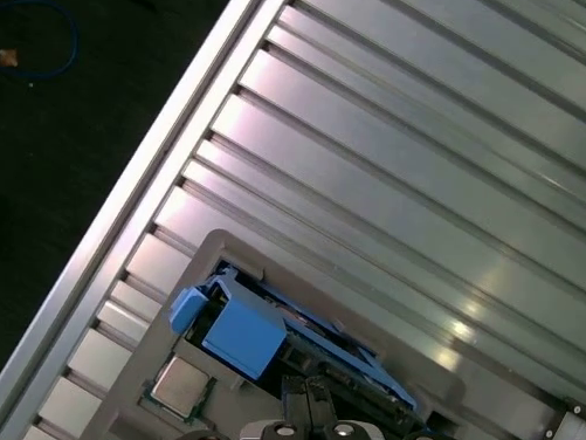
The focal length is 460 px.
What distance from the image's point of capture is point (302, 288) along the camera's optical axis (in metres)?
0.331

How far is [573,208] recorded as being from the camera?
35.1 centimetres

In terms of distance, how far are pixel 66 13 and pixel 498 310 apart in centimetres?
121.7

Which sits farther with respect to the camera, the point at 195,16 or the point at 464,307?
the point at 195,16

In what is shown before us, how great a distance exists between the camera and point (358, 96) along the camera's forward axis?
0.342m

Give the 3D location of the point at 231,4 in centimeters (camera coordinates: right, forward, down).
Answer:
(-4.6, 33.7, -16.1)

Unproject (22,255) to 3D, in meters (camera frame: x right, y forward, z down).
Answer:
(-0.664, 1.109, 0.088)

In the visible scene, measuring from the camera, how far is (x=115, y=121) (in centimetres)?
112.5

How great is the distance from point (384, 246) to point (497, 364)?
4.75 inches

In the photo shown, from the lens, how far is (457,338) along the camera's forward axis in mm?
345

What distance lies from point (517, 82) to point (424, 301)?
0.179 m

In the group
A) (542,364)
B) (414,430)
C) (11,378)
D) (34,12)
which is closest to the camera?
(414,430)

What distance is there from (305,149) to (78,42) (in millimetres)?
1037

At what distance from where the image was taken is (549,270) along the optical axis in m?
0.350

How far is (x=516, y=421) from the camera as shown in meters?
0.347

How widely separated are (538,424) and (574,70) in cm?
26.5

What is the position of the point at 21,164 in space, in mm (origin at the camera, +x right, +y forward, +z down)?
(-673, 1111, -138)

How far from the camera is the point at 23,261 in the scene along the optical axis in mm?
1109

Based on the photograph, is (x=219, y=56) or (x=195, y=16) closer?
(x=219, y=56)

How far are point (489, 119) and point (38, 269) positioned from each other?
43.42 inches

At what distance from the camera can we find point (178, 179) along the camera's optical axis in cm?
33.5

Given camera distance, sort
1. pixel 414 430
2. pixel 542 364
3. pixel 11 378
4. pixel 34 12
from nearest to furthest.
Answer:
1. pixel 414 430
2. pixel 11 378
3. pixel 542 364
4. pixel 34 12
